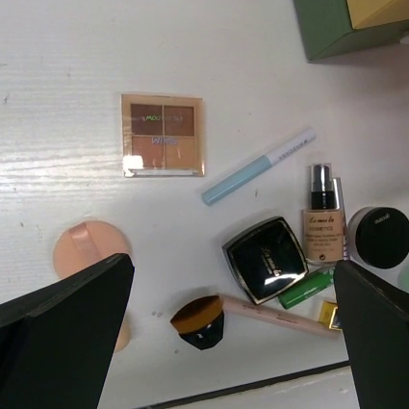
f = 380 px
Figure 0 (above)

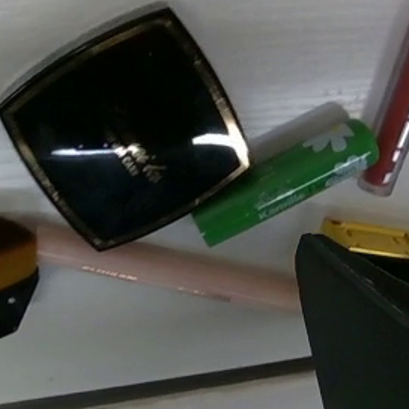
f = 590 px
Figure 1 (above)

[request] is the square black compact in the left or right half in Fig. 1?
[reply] Left
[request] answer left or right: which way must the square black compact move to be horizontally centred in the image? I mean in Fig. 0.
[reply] Left
